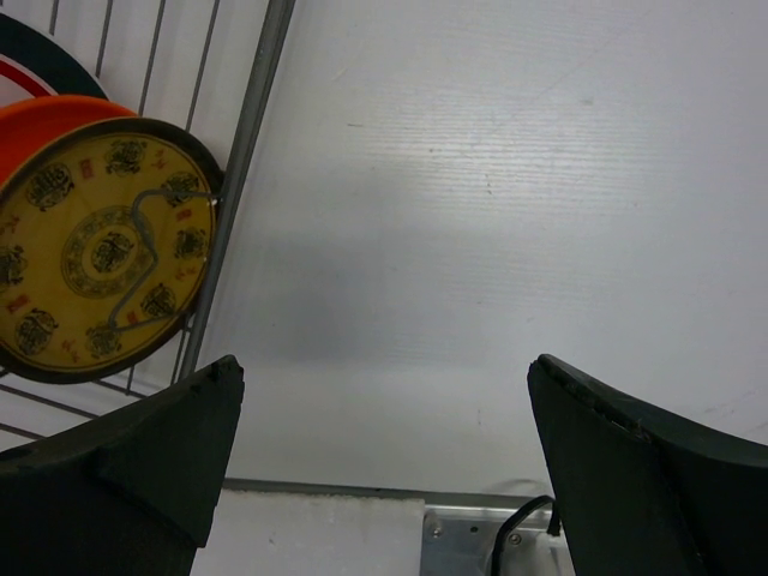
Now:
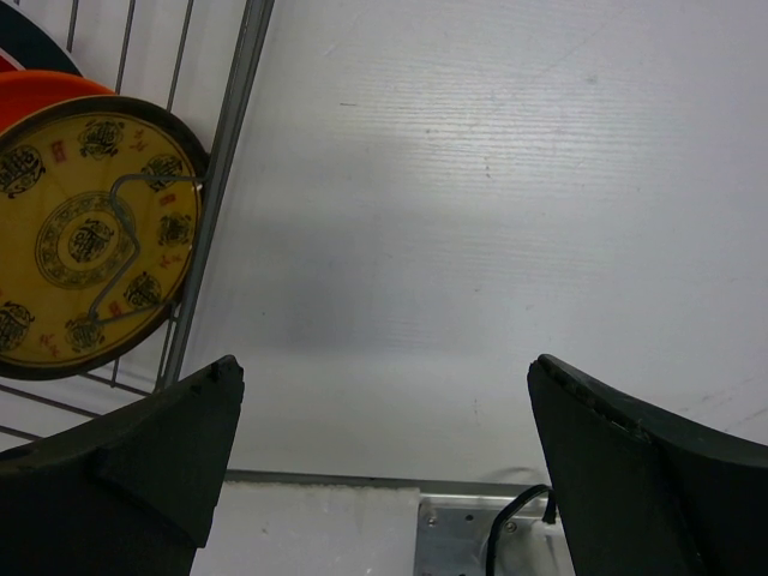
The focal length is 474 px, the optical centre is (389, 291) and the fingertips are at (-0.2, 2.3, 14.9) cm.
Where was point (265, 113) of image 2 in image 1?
[277, 134]
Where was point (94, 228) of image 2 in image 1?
[115, 241]
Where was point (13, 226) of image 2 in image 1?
[42, 238]
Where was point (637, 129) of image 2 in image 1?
[634, 147]
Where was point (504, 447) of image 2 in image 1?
[508, 458]
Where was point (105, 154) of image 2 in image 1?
[128, 171]
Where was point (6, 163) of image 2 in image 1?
[39, 179]
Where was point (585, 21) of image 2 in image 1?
[580, 46]
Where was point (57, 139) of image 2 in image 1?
[85, 158]
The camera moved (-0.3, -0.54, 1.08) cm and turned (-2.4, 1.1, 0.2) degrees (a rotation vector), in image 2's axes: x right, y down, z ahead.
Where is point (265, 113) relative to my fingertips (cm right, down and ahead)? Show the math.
Same point in image 1: (277, 134)
Lens distortion: small
Without the rotation = (277, 134) rotated by (2.4, -1.1, -0.2) degrees = (265, 111)
Disparity in y = 111 - 113 = -2 px, too small to triangulate
Depth by eye: about 28.6 cm
Right of the camera = (x - centre x) * depth / focal length = (265 - 389) * 28.6 / 474 = -7.5 cm
Down from the camera = (y - centre y) * depth / focal length = (113 - 291) * 28.6 / 474 = -10.7 cm
From the fingertips = (right, down, depth) - fingertips = (-7.5, -10.7, 28.6) - (-0.2, 2.3, 14.9) = (-7.3, -13.0, 13.7) cm
Between the fingers? no
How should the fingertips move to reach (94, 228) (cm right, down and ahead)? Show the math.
Same point in image 1: (115, 241)
Lens distortion: small
Without the rotation = (115, 241) rotated by (2.4, -1.1, -0.2) degrees = (101, 221)
Disparity in x = 101 - 94 = 7 px, too small to triangulate
Depth by eye: about 23.8 cm
Right of the camera: about -15.1 cm
Down from the camera: about -3.2 cm
From the fingertips = (right, down, depth) - fingertips = (-15.1, -3.2, 23.8) - (-0.2, 2.3, 14.9) = (-14.9, -5.5, 8.9) cm
Between the fingers? no
